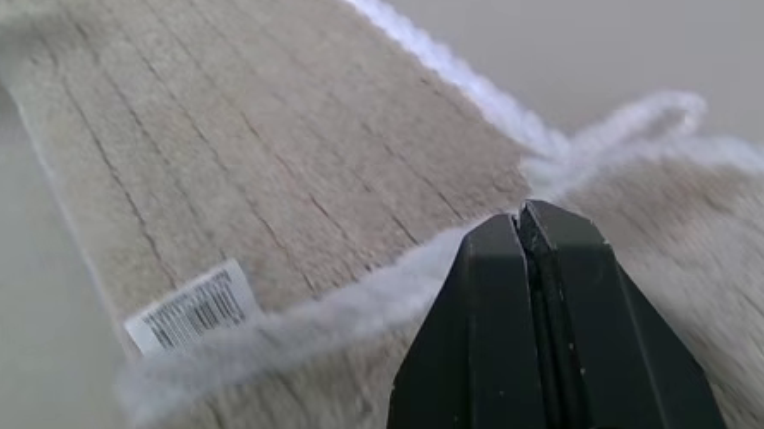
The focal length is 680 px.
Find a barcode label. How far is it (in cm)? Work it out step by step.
Location: (191, 304)
Opposite edges: (136, 346), (247, 284)
Apparent span = sqrt((247 - 136)^2 + (346 - 284)^2) = 127 px
Actual span ≈ 2.1 cm
Distance from the camera = focal length * actual span / apparent span = 680 * 2.1 / 127 = 11.2 cm
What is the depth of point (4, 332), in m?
0.140
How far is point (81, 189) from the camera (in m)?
0.152
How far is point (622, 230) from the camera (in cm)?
11.0
